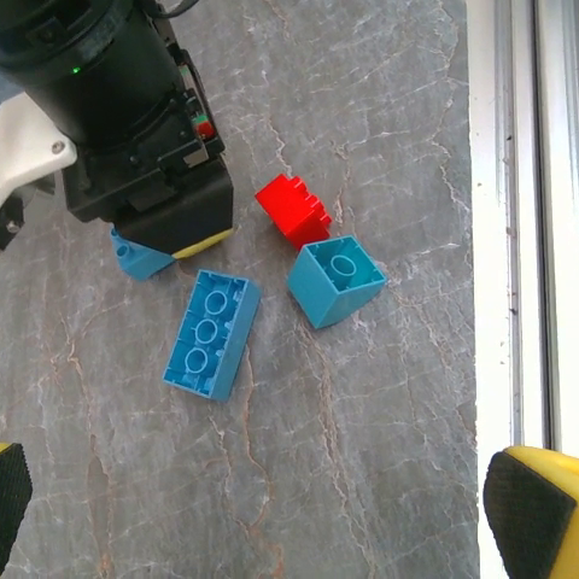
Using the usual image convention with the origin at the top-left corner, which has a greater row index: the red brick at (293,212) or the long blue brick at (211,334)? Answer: the long blue brick
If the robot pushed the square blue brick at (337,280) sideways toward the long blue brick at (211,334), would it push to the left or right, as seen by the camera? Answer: left
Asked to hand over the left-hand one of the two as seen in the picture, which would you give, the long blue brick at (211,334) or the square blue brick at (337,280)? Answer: the long blue brick
